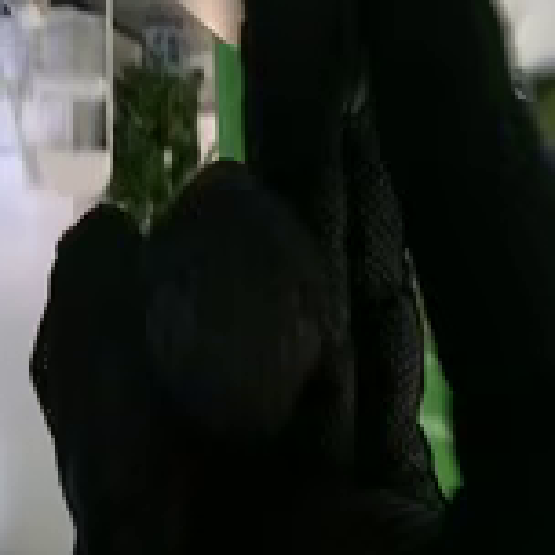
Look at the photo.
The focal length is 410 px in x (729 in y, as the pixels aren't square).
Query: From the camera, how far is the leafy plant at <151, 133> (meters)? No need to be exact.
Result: 2.72 meters
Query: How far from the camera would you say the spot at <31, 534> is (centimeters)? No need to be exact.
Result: 281 centimeters
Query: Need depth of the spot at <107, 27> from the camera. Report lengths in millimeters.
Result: 2385 millimeters
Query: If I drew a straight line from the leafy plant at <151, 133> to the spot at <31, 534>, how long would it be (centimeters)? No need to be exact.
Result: 178 centimeters
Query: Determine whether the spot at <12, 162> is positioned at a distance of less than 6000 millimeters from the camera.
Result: Yes
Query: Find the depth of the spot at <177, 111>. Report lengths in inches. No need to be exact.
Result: 108 inches
